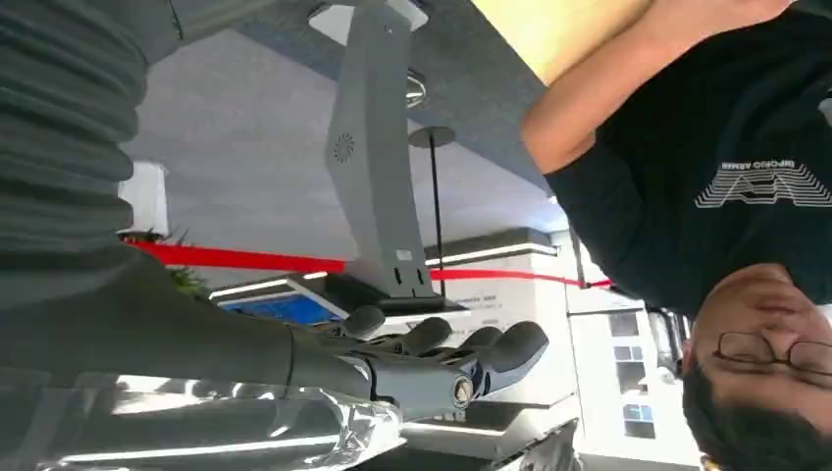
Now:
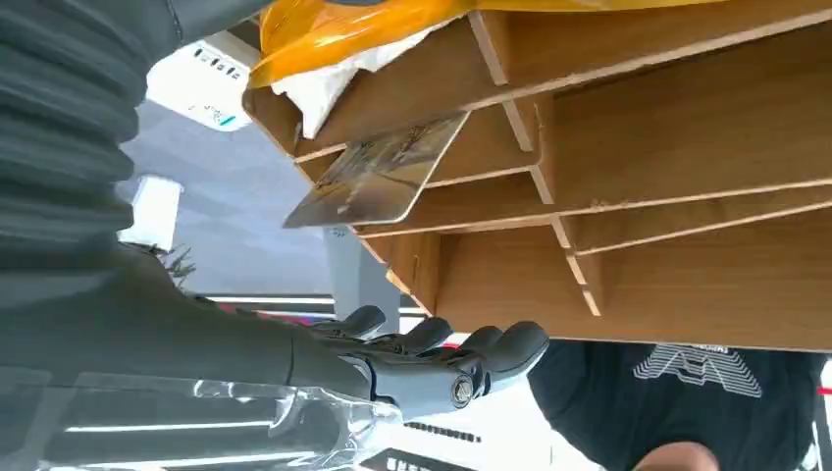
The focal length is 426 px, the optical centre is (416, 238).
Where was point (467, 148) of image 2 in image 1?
out of view
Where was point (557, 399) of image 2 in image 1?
[618, 249]
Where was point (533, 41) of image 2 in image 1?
out of view
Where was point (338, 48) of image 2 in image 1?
out of view
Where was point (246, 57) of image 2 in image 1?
out of view
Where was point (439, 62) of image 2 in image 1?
out of view
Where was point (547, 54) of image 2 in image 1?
out of view
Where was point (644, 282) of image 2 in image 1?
out of view
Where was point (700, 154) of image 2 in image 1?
out of view
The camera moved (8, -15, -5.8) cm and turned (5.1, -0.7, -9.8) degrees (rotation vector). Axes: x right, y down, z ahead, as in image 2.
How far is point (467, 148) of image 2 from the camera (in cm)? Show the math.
Same point in image 1: out of view, so can't triangulate
Depth by eye ≈ 15.9 cm
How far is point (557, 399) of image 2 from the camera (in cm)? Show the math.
Same point in image 1: (618, 249)
Lens distortion: small
Without the rotation = (618, 249) rotated by (-5.1, 0.7, 9.8) degrees = (618, 322)
Parallax in y = 322 - 399 = -77 px
Pixels from centre = 322 - 238 = 84 px
Depth = (focal length × move down - pixels from centre × move ahead) / parallax = (426 × (-15) - 84 × (-5.8)) / (-77) = (-6390 - (-487.2)) / (-77) = -5902.8 / (-77) = 76.7 cm
